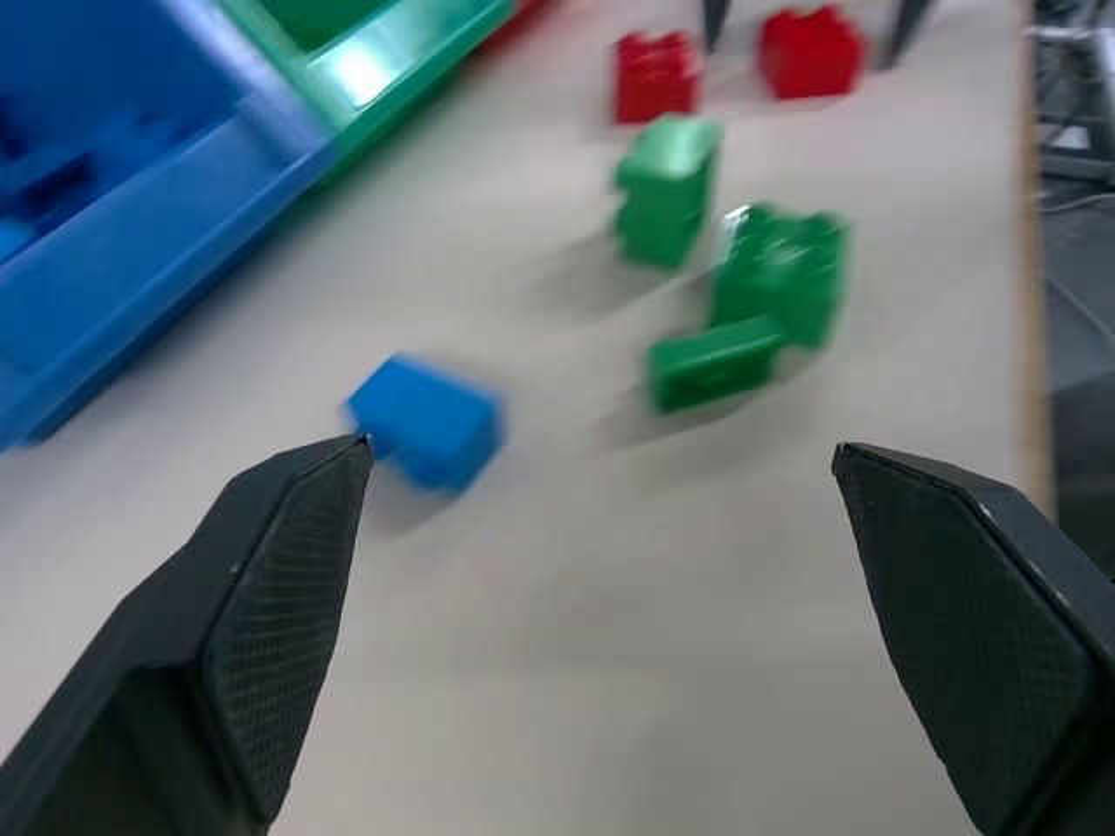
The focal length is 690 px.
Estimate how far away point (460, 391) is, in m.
0.16
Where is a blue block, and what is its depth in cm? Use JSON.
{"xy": [431, 422], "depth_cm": 15.5}
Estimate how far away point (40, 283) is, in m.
0.16
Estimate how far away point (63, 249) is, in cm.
16.1
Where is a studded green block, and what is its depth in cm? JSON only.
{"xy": [668, 169], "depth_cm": 18.9}
